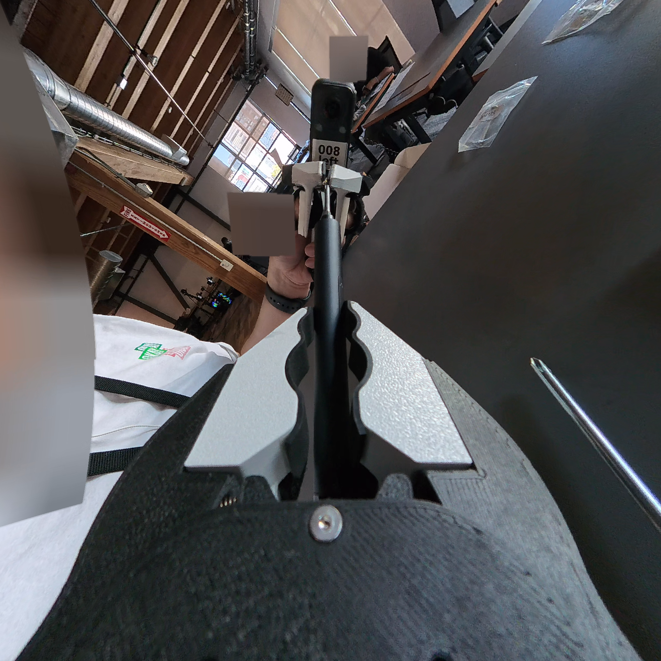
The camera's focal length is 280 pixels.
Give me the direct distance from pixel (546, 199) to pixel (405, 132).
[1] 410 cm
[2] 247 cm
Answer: 1
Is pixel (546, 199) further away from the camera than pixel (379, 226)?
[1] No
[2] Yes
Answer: 1
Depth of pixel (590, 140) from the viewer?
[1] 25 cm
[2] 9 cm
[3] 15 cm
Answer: 3
